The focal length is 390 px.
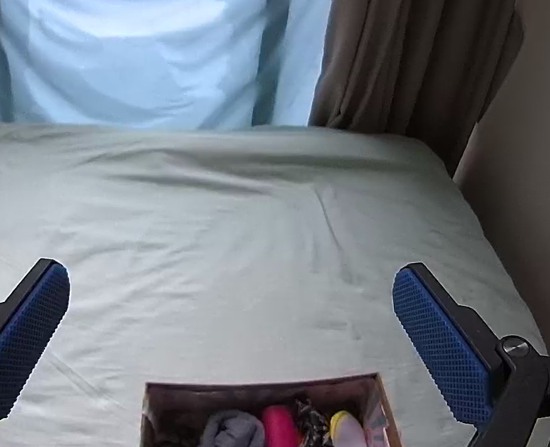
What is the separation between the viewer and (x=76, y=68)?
0.97 meters

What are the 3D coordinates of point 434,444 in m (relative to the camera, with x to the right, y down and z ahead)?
(0.266, 0.371, 0.519)

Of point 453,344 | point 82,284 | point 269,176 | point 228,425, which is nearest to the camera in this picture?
point 453,344

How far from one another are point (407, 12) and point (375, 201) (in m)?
0.47

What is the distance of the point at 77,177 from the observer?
82.5 centimetres

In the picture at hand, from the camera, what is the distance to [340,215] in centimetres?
89.7

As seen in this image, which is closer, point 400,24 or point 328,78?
point 400,24

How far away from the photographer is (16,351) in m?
0.08

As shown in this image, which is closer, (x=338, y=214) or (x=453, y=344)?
(x=453, y=344)

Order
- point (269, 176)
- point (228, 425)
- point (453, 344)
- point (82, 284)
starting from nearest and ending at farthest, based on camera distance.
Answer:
point (453, 344), point (228, 425), point (82, 284), point (269, 176)

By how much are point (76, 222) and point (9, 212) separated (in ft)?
0.56

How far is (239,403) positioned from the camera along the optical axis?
19.37 inches

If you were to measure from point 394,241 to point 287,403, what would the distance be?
19.09 inches

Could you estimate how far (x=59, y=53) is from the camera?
36.26 inches

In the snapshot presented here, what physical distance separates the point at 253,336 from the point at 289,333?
0.206ft

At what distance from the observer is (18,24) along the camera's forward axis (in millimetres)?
824

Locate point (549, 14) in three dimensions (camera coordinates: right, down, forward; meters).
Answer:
(0.743, -0.491, 0.708)

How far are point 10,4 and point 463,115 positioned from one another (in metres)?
1.40

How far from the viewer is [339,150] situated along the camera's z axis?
1002mm

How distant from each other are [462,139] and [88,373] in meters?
1.14

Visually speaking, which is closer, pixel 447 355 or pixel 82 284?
pixel 447 355

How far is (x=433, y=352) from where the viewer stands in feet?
0.34

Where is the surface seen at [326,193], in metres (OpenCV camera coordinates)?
(0.126, -0.072, 0.943)
